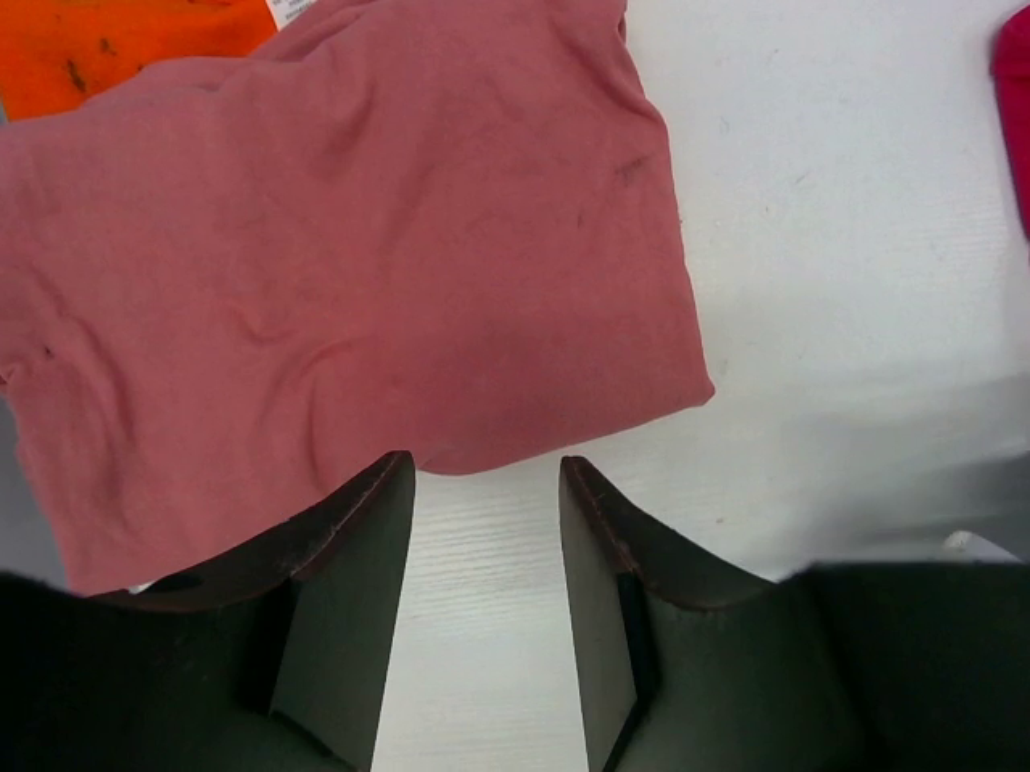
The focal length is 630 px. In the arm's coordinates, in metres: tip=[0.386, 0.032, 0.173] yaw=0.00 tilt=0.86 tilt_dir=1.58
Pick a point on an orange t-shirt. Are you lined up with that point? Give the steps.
Orange t-shirt: pixel (66, 49)
Going straight down, the gripper lands at: (497, 430)
Gap right in the picture ≈ -0.182 m
Gap up in the picture ≈ 0.158 m
Picture right, in the arm's axes = (cos(yaw), sin(yaw)) = (cos(0.00), sin(0.00)) = (1.000, 0.000)
Picture up, in the arm's axes = (-sin(yaw), cos(yaw)) = (0.000, 1.000)
Move = gap right × picture right + gap up × picture up = -0.182 × (1.000, 0.000) + 0.158 × (0.000, 1.000) = (-0.182, 0.158) m
Goal = tip + move = (0.386, 0.032) + (-0.182, 0.158) = (0.204, 0.190) m
Distance to move = √((-0.182)² + 0.158²) = 0.241 m
Lined up (within 0.02 m)? 0.241 ≥ 0.02, so no
